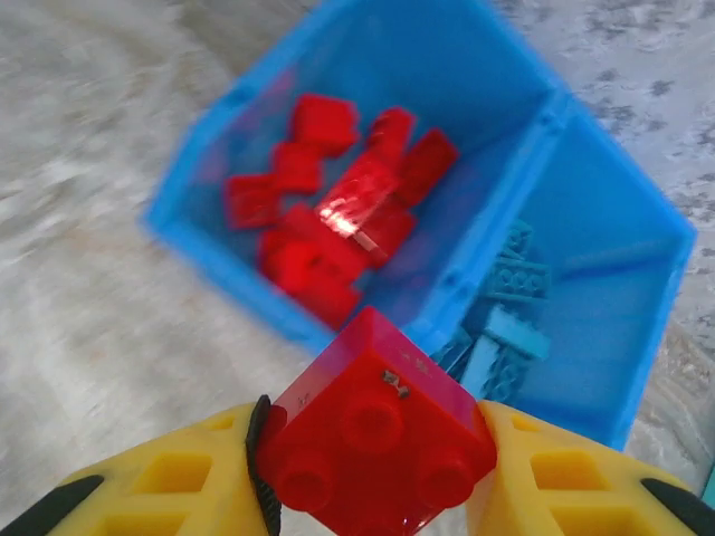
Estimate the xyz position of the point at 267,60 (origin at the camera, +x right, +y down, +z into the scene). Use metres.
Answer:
(-0.047, -0.102, 0.215)

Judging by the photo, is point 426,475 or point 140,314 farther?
point 140,314

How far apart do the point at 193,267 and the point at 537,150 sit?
237 millimetres

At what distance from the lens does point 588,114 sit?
302mm

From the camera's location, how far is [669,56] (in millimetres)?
270

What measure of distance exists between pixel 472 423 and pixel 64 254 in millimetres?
278

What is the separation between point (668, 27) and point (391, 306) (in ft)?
0.766

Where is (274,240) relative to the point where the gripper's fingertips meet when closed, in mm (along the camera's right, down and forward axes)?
(-56, -52, 178)

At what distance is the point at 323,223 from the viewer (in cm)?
29.4

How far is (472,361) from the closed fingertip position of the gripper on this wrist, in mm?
248

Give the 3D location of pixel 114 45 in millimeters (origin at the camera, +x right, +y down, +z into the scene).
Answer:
(-168, -152, 294)

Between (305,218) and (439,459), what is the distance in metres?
0.233

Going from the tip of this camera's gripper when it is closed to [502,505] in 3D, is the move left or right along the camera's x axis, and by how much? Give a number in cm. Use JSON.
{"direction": "right", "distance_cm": 1.6}

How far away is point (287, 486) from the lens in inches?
2.80

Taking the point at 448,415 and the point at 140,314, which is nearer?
the point at 448,415

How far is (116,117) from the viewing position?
0.943ft

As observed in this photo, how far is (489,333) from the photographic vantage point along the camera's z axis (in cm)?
33.8

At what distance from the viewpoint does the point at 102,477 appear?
0.063 m

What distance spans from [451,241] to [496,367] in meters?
0.138

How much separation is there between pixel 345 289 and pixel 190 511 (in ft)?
0.781

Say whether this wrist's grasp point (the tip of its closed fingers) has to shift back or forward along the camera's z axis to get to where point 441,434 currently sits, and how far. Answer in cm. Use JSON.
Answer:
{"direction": "back", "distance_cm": 1.8}

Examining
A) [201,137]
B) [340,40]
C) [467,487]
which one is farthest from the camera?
[340,40]

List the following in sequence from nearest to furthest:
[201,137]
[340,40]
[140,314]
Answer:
1. [201,137]
2. [140,314]
3. [340,40]

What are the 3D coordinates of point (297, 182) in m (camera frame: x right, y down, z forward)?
(-0.045, -0.060, 0.304)

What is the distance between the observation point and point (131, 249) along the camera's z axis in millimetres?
279

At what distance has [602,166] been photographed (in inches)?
12.50

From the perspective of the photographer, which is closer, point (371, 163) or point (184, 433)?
point (184, 433)
